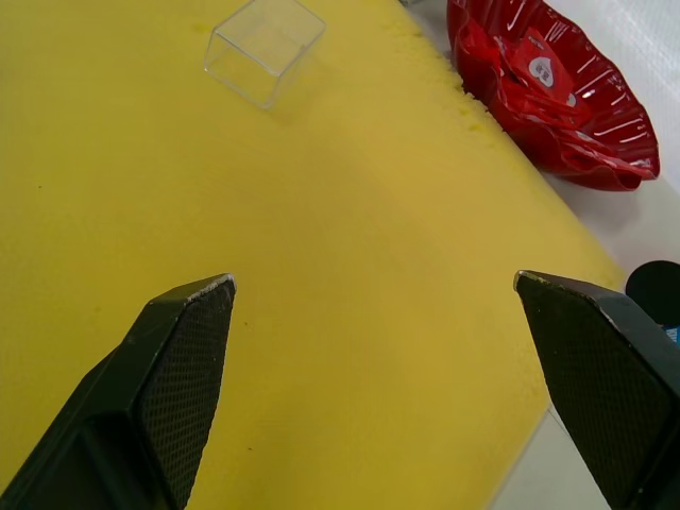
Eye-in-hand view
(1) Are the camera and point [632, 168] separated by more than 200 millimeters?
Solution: Yes
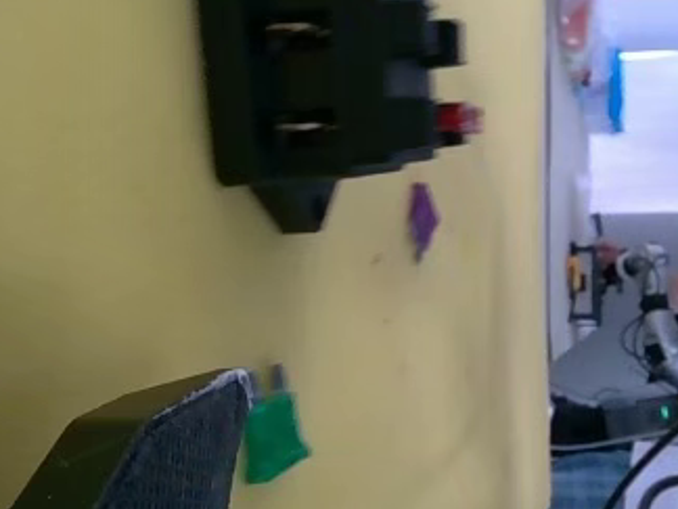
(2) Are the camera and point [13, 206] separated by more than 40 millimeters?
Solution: Yes
